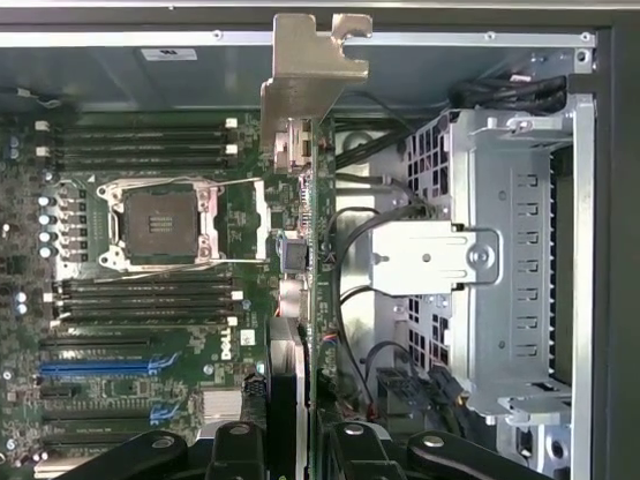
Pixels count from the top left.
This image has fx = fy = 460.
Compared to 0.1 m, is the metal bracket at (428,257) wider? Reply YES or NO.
NO

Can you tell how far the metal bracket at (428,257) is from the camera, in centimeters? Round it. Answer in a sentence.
In camera coordinates, the metal bracket at (428,257) has a depth of 30 cm.

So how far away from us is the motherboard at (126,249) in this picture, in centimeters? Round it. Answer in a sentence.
The z-distance from the camera to the motherboard at (126,249) is 37 cm.

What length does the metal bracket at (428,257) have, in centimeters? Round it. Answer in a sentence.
Tip to tip, the metal bracket at (428,257) measures about 8 cm.

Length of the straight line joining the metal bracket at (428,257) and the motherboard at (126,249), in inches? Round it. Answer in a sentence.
Measured in 3D, the distance from the metal bracket at (428,257) to the motherboard at (126,249) is 9 in.

